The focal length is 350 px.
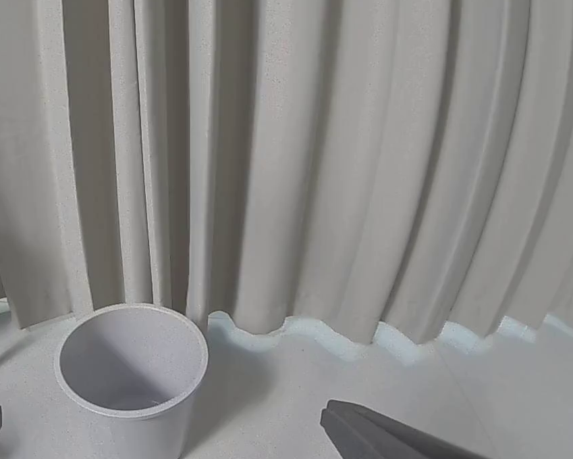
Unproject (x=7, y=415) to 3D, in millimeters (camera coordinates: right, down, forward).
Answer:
(-529, 390, 489)

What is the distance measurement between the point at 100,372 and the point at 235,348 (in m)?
0.373

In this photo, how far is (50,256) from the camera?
67.6 cm

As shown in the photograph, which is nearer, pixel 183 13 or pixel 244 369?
pixel 183 13

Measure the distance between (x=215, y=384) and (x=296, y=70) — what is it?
66.0cm

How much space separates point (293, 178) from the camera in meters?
0.702

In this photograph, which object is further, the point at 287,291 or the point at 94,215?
the point at 287,291

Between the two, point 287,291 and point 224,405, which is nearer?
point 224,405

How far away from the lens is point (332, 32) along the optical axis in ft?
2.012

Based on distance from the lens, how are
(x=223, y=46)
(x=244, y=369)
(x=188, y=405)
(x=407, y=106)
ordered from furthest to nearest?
(x=244, y=369) → (x=407, y=106) → (x=223, y=46) → (x=188, y=405)

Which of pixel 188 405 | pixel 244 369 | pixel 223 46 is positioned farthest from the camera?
pixel 244 369

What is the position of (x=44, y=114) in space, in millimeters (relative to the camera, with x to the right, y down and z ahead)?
(-463, -239, 554)

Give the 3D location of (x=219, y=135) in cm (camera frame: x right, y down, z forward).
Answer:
(-11.3, -16.8, 60.8)

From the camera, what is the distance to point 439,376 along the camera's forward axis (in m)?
0.866

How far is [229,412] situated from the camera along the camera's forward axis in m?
0.678

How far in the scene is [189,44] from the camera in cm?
52.9

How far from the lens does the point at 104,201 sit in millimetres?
631

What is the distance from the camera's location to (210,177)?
1.985ft

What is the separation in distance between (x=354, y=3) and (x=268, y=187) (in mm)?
385

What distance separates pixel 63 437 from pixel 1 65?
2.400 ft

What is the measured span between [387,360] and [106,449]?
2.320ft

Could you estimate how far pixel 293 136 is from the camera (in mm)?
655

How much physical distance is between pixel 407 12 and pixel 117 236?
28.39 inches
